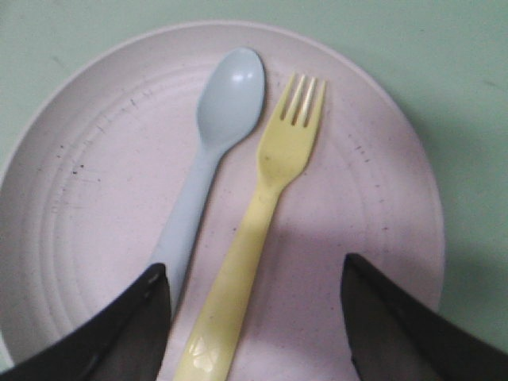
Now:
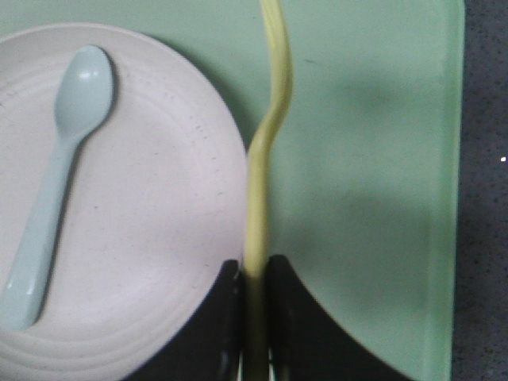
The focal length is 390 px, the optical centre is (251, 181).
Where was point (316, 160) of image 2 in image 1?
[500, 198]
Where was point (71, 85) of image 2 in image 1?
[218, 89]
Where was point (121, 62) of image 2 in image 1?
[274, 68]
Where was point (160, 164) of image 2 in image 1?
[310, 187]
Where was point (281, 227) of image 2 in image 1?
[457, 276]
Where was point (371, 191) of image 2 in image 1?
out of view
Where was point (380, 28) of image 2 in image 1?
out of view
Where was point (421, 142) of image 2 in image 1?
out of view
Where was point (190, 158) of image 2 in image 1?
[345, 183]
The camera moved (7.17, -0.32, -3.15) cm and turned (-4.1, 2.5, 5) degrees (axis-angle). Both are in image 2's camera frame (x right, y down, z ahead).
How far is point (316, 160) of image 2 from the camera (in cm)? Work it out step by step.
Same point in image 1: (500, 198)
Lens distortion: small
With the camera's turn undone = (500, 198) rotated by (4.1, -2.5, -5) degrees = (476, 150)
Disparity in x = 476 − 316 = 160 px
Pixels from centre = 476 − 251 = 225 px
Depth = (focal length × move right − pixels from centre × move ahead) ÷ disparity = (390 × 7.17 − 225 × (-3.15)) ÷ 160 = (2796.3 − (-708.75)) ÷ 160 = 3505.05 ÷ 160 = 21.9 cm
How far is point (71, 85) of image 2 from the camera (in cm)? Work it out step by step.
Same point in image 1: (218, 89)
Lens distortion: small
With the camera's turn undone = (218, 89) rotated by (4.1, -2.5, -5) degrees = (191, 63)
Disparity in x = 191 − 71 = 120 px
Pixels from centre = 191 − 251 = -60 px
Depth = (focal length × move right − pixels from centre × move ahead) ÷ disparity = (390 × 7.17 − (-60) × (-3.15)) ÷ 120 = (2796.3 − 189) ÷ 120 = 2607.3 ÷ 120 = 21.7 cm
